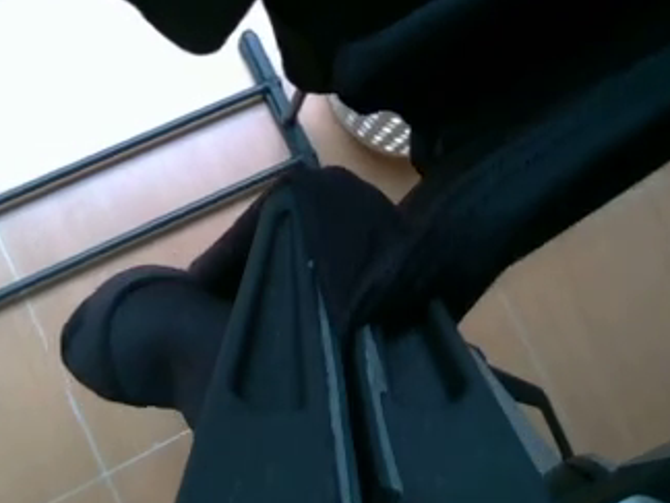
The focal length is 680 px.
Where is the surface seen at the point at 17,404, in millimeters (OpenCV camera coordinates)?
(-572, 275, 1158)

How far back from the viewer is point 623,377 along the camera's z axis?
54.28 inches

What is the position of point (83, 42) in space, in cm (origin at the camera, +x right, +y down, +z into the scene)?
(-50.2, -41.8, 127.9)

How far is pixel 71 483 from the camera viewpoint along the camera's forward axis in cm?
115.9

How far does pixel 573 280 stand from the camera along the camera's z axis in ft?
4.560

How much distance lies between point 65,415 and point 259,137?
0.641 meters

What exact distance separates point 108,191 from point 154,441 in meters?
0.476

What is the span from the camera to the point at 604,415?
1.362 meters

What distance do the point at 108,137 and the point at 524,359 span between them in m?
0.919

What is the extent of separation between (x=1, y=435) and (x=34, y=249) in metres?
0.339

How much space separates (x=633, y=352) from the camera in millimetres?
1389

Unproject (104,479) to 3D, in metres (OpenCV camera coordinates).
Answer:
(-0.415, 0.407, 1.173)

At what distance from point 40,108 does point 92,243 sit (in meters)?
0.285

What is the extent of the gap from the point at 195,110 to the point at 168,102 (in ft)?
0.182

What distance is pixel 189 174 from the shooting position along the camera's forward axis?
1.288m

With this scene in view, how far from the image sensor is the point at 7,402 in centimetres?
115.5

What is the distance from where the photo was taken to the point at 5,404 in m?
1.153

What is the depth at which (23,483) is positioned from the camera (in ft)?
3.746
